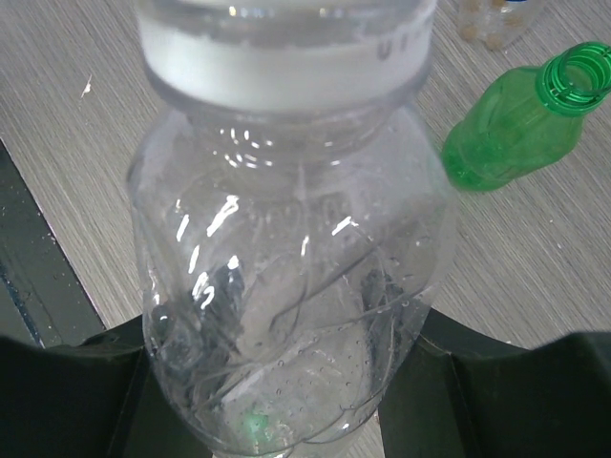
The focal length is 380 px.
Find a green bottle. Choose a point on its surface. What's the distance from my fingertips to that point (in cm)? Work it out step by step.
Where the fingertips would meet: pixel (299, 273), depth ≈ 14.9 cm
Green bottle: pixel (525, 124), depth ≈ 19.7 cm
Forward = object depth − fingertip depth = 19.7 − 14.9 = 4.8 cm
Right of the fingertips ≈ 11.9 cm
Down from the fingertips ≈ -7.3 cm
Total distance = √(forward² + right² + down²) = √(4.8² + 11.9² + (-7.3)²) = 14.8 cm
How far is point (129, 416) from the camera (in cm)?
6.2
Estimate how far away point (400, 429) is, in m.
0.089
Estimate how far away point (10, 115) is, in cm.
36.3
